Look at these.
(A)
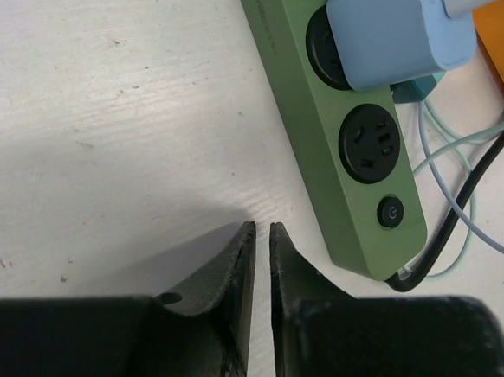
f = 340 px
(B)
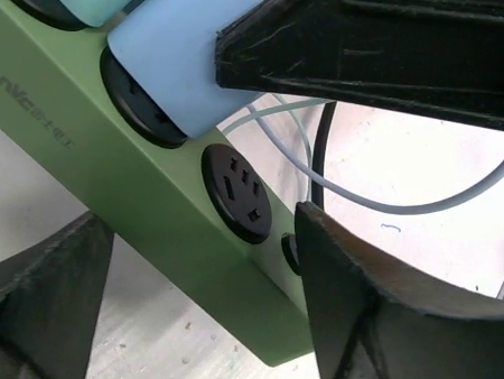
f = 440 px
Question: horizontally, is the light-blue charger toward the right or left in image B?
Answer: Left.

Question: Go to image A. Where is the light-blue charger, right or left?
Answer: Right.

